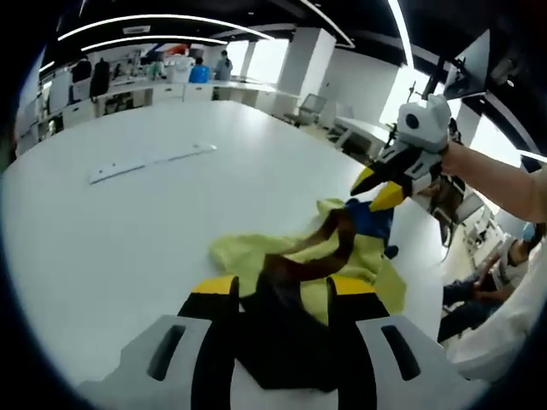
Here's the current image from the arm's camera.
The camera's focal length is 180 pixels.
### For my depth test, please say which of the long white strip at [149, 162] and the crumpled garment at [248, 252] is the farther object.
the long white strip

### Compare the surface at [246, 73] with the surface at [401, 102]: which one is closer to the camera?
the surface at [401, 102]

### The surface at [272, 71] and the surface at [214, 96]: which of them is farther from the lens?
the surface at [272, 71]

### is the surface at [297, 296] further away than 0.32 ft from cam
yes

### which one is more distant the surface at [179, 206] or the surface at [219, 76]
the surface at [219, 76]

### How far apart are the crumpled garment at [248, 252] and the surface at [272, 71] in real space, point to point? Measure in feet. Round it.
~18 ft

